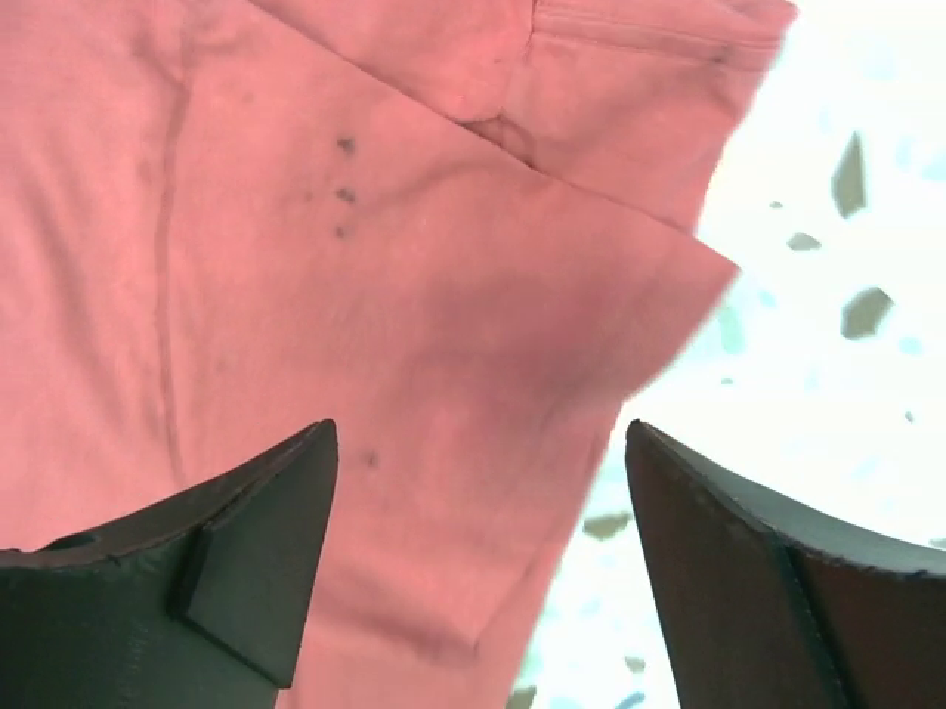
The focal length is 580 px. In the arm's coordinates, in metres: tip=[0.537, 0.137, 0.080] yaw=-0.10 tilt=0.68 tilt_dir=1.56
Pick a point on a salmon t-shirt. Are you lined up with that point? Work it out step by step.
Salmon t-shirt: pixel (402, 220)
Going straight down, the gripper lands at: (493, 380)
Error right in the picture ≈ -0.031 m
Error up in the picture ≈ 0.055 m
Picture right, in the arm's axes = (cos(yaw), sin(yaw)) = (cos(-0.10), sin(-0.10)) = (0.995, -0.100)
Picture up, in the arm's axes = (-sin(yaw), cos(yaw)) = (0.100, 0.995)
Move = error right × picture right + error up × picture up = -0.031 × (0.995, -0.100) + 0.055 × (0.100, 0.995) = (-0.025, 0.058) m
Goal = tip + move = (0.537, 0.137) + (-0.025, 0.058) = (0.512, 0.195) m
Length of the move = √((-0.025)² + 0.058²) = 0.063 m
Lined up (within 0.02 m)? 0.063 ≥ 0.02, so no
